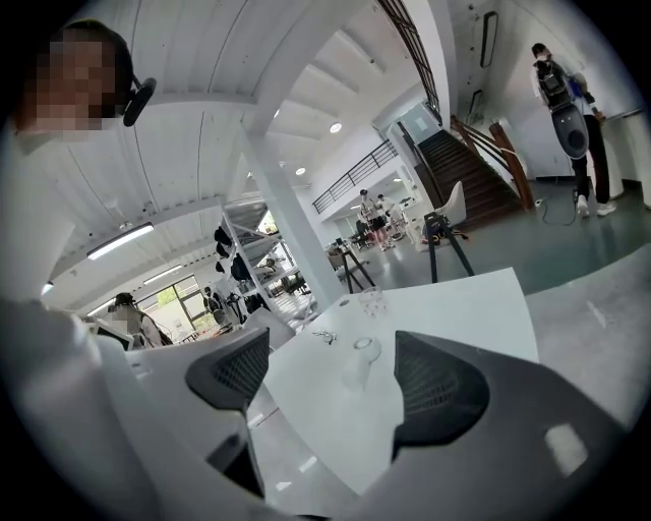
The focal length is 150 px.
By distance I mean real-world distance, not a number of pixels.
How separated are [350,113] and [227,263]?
7032mm

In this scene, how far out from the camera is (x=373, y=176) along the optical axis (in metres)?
5.900

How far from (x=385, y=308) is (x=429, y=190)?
2388 millimetres

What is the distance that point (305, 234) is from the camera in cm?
148.1

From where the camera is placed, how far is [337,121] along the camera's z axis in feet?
17.358

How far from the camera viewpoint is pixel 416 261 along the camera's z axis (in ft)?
7.103

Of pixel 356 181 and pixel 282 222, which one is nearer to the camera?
pixel 282 222

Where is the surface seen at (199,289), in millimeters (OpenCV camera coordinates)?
(-4419, 1155, 4230)

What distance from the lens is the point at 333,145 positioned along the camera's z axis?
6156mm

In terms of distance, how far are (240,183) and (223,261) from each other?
146.2 centimetres

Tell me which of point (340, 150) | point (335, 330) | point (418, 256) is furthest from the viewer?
point (340, 150)

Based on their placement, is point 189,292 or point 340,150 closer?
point 189,292

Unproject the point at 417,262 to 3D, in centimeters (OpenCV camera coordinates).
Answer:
(132.1, 9.7, 212.3)

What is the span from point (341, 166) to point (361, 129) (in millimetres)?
1864

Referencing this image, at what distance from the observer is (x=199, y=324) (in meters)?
4.051

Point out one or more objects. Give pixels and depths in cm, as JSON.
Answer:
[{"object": "fan", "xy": [362, 355], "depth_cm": 36.3}]

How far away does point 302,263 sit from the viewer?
4.849ft

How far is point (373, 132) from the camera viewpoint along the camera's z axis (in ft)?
16.960
